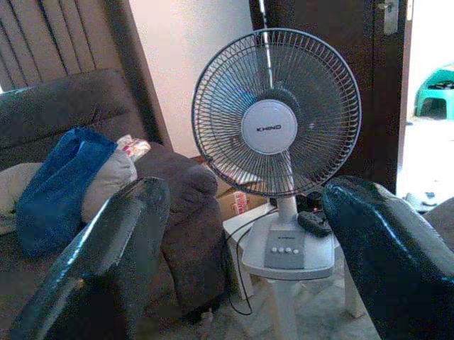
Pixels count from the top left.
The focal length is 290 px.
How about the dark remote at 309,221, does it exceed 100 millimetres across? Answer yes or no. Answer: no
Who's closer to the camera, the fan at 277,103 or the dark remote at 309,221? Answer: the fan
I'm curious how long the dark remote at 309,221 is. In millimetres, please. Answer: about 92 millimetres
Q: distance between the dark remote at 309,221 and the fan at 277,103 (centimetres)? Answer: about 38.4 centimetres
